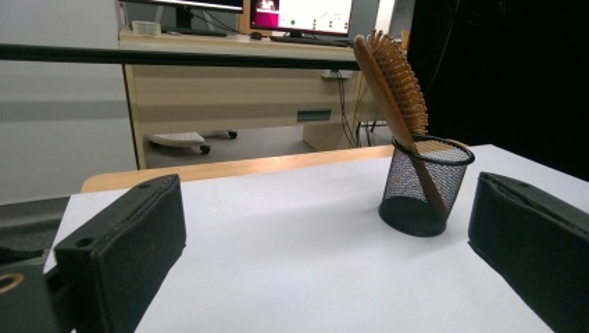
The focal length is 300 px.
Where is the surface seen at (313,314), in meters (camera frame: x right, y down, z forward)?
(0.014, 0.120, 0.243)

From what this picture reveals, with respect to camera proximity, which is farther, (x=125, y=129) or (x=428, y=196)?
(x=125, y=129)

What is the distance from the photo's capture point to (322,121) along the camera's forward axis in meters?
1.734

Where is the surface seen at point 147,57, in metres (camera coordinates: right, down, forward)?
(-0.470, -0.348, 0.955)

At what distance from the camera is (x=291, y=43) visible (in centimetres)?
151.6

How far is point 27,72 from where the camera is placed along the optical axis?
107.0 centimetres

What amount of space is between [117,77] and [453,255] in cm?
131.6

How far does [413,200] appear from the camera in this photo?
34.1 cm

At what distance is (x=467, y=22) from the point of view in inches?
53.75

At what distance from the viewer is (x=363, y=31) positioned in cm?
484.6

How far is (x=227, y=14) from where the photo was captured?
5.791ft

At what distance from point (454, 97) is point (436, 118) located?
13.2 centimetres

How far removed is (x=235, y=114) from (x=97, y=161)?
639 mm

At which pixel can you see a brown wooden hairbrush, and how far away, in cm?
[393,74], 29.4 cm

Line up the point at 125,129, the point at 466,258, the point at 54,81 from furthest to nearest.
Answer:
the point at 125,129
the point at 54,81
the point at 466,258

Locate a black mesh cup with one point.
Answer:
(424, 186)

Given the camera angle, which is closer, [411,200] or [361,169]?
[411,200]

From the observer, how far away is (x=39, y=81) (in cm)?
109.4

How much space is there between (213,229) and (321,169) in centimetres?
22.1
